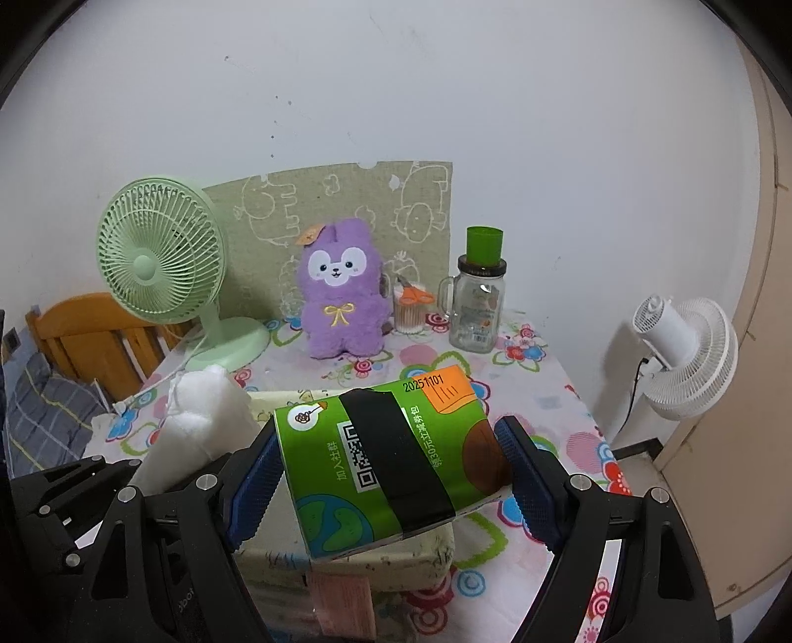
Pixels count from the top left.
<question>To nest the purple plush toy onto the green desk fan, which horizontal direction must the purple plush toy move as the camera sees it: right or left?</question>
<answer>left</answer>
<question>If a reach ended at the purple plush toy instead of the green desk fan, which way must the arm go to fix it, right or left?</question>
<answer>left</answer>
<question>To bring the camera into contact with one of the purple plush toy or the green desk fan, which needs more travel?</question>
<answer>the purple plush toy</answer>
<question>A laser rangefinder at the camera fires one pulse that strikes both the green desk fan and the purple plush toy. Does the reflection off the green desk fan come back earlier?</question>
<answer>yes</answer>
